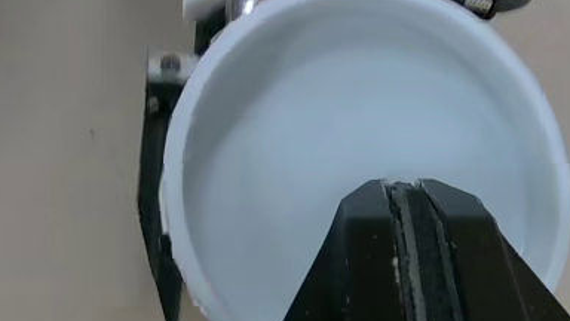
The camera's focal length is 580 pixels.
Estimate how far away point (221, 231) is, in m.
0.10
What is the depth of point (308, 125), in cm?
10.5
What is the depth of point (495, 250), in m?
0.07
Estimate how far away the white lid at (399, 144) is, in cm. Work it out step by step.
Physical span: about 6.7 cm
Endpoints: (166, 207), (549, 105)
Span in the image = sqrt((549 - 166)^2 + (207 - 105)^2) = 396 px
Depth = focal length * physical span / span in the image = 580 * 6.7 / 396 = 9.8 cm
